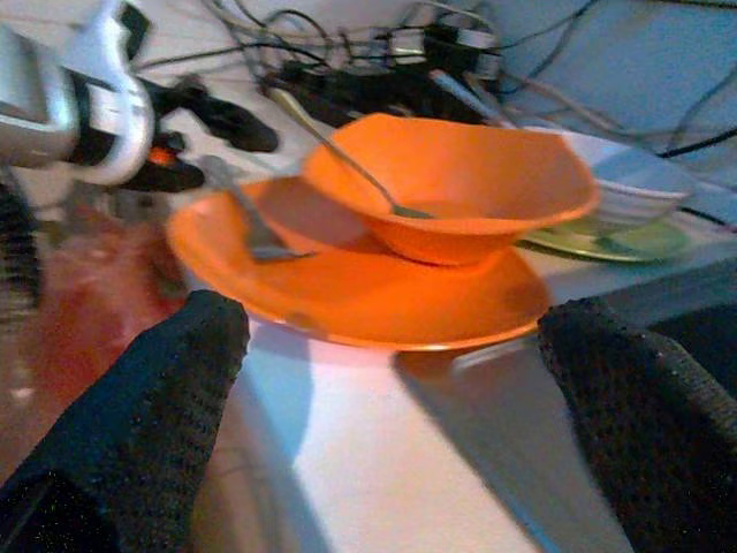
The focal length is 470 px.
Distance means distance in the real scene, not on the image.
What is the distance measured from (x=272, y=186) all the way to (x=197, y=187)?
0.056 meters

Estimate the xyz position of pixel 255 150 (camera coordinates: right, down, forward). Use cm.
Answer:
(-7.8, -8.3, 32.1)

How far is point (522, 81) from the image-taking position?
0.685 m

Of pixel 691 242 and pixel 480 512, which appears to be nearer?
pixel 480 512

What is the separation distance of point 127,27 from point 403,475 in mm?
290

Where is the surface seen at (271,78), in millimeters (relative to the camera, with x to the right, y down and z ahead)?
(-136, -270, 653)

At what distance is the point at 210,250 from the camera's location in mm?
264

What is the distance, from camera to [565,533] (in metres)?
0.168

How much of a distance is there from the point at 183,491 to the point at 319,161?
0.267 m

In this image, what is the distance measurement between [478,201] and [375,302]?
0.132 m

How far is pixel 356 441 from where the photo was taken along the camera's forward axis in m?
0.189

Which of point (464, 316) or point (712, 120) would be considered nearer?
point (464, 316)

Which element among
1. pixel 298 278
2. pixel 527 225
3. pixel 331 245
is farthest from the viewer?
pixel 331 245

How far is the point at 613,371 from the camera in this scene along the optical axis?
0.078 metres

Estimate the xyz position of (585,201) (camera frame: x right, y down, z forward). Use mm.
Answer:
(123, -39, 260)

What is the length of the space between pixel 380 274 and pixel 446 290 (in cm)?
4.1

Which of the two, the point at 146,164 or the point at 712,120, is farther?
the point at 712,120

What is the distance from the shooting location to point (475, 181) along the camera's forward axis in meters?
0.348

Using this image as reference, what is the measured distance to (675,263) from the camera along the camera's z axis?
1.295 ft

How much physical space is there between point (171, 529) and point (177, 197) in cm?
31.3

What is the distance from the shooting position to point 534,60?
2.182 ft

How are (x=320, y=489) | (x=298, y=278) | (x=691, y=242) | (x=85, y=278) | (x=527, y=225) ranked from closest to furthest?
(x=320, y=489) → (x=527, y=225) → (x=298, y=278) → (x=85, y=278) → (x=691, y=242)

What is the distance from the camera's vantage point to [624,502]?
75 mm
